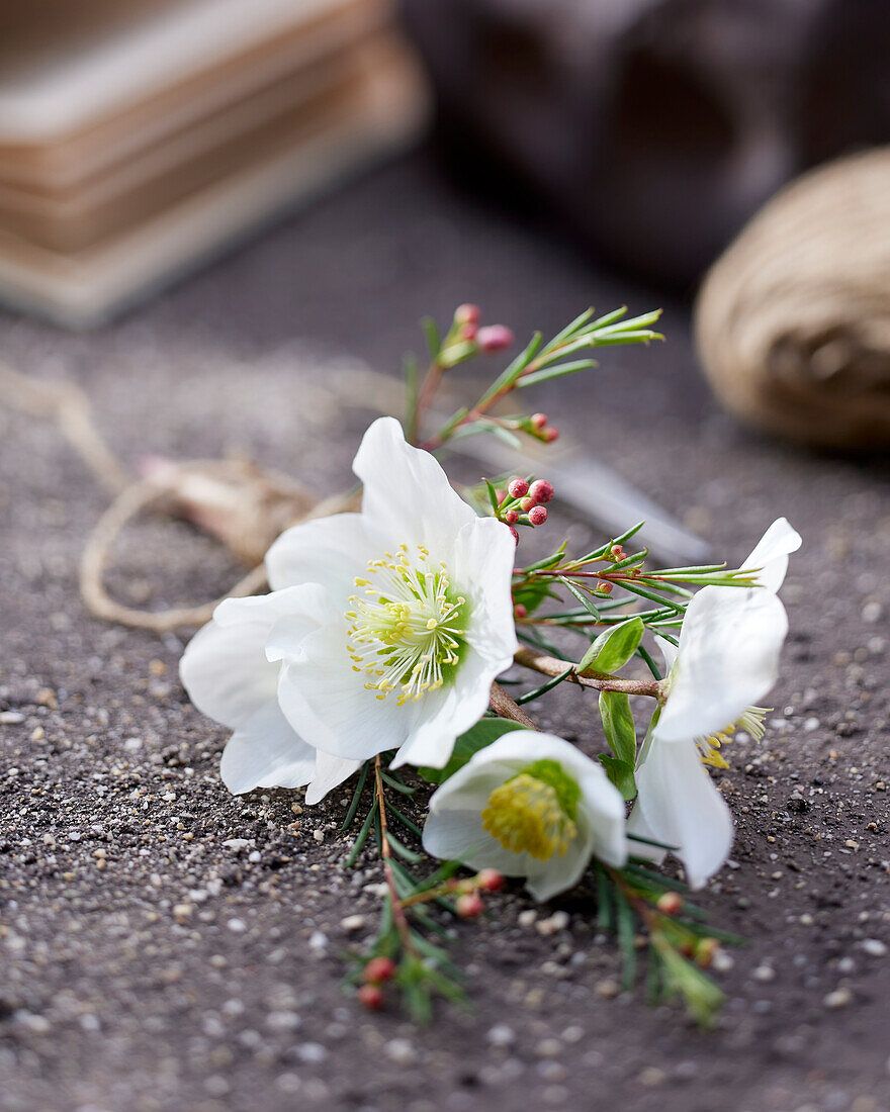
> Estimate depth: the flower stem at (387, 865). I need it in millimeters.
404 mm
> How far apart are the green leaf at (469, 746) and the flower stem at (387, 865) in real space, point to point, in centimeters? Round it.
3 cm
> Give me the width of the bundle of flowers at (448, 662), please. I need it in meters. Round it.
0.14 m
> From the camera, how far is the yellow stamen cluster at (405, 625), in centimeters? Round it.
41 cm
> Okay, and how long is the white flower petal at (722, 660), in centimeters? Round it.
4 cm
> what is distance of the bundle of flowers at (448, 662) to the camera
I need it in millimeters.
402 mm
